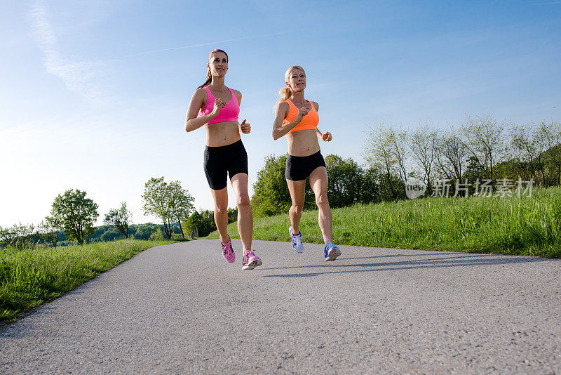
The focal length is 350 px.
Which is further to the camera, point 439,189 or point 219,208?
point 439,189

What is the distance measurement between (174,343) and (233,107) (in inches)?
129

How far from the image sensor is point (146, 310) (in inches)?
118

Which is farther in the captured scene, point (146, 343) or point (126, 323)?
point (126, 323)

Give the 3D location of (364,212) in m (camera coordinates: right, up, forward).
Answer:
(2.70, -0.80, 11.30)

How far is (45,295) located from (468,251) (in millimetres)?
5283

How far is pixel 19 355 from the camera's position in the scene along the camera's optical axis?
6.98 ft

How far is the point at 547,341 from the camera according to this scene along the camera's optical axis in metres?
1.70

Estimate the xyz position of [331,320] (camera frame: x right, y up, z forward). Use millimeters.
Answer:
(329, -861, 2273)

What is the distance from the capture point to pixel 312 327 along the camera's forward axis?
2162 millimetres

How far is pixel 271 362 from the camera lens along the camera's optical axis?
1.71 metres

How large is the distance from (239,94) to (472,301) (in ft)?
12.5

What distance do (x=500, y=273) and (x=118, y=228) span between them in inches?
2877

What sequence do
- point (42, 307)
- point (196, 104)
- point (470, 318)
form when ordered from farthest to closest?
point (196, 104), point (42, 307), point (470, 318)

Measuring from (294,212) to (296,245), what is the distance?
607 millimetres

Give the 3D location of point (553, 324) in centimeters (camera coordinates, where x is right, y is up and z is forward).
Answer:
(150, -75, 193)

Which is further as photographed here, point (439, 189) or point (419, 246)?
point (439, 189)

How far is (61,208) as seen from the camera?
2287 inches

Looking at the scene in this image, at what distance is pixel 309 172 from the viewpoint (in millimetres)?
5398

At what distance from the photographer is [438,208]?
25.7ft

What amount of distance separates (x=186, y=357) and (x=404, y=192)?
3867 centimetres

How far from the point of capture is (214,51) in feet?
15.5

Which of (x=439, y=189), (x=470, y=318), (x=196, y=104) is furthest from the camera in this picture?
(x=439, y=189)
